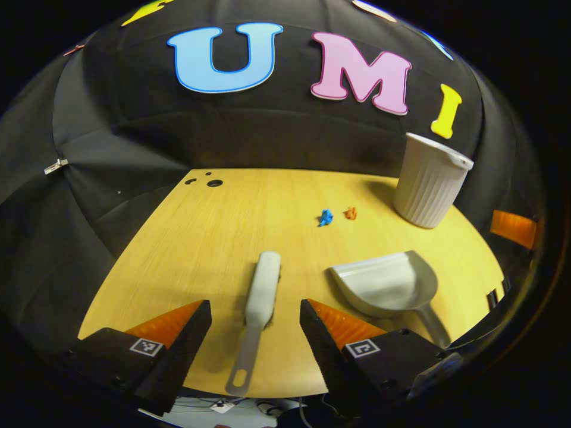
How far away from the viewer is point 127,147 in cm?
43.5

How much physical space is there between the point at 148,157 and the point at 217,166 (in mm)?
255

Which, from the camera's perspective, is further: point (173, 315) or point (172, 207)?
point (172, 207)

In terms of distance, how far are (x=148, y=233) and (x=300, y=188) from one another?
0.44 m

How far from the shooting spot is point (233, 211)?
1.453 feet

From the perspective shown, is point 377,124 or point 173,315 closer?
point 173,315

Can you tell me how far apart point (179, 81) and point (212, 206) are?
0.43 m

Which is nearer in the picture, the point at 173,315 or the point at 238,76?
the point at 173,315

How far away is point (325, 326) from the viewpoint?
97 mm

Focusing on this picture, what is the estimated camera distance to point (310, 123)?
525 millimetres

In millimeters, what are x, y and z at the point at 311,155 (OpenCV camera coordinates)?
(94, -227, 625)

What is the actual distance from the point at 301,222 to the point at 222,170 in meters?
0.38

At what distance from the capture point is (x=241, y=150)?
584 millimetres

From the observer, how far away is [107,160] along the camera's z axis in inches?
15.40

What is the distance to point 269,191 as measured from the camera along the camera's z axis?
1.759 ft

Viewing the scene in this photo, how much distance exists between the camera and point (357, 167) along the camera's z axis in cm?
68.5

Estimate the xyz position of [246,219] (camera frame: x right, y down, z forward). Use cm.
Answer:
(-8.7, 1.4, 42.1)

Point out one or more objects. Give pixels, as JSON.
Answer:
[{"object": "bin", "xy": [429, 181]}, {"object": "scraps", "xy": [326, 217]}, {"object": "wooden desktop", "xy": [206, 238]}, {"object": "grey dustpan", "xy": [389, 284]}, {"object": "small grey-white broom", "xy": [258, 308]}]
